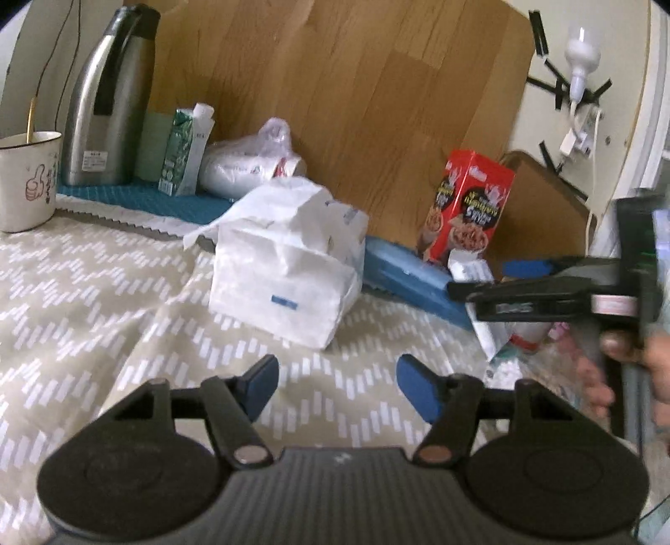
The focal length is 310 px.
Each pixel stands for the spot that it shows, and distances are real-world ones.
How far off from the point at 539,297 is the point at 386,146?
1.279ft

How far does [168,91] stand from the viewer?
0.381 metres

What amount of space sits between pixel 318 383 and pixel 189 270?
0.445 feet

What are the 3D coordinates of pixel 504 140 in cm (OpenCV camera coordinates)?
(30.3, -27.5, 48.2)

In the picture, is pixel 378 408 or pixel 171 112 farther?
pixel 171 112

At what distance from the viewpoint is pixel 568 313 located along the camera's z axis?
0.169m

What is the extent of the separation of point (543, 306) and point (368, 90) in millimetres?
423

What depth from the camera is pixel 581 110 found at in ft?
1.397

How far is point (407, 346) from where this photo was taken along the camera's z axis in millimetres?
246

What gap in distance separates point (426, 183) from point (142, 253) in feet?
1.512

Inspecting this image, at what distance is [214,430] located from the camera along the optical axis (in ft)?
0.222

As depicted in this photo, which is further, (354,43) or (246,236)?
(354,43)

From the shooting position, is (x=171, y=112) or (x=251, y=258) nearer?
(x=251, y=258)

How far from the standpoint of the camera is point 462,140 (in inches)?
18.94

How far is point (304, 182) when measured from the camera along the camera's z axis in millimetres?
281

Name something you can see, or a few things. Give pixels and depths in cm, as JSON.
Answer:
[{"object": "wooden board", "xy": [356, 84], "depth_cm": 42.3}, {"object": "large soft white tissue pack", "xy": [289, 273], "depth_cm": 18.1}, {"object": "chevron-patterned cloth", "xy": [84, 302], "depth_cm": 14.8}, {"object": "steel thermos", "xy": [109, 97], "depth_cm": 24.8}]

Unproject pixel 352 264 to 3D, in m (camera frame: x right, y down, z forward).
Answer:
(0.007, -0.016, 0.220)

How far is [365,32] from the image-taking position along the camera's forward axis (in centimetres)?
37.4
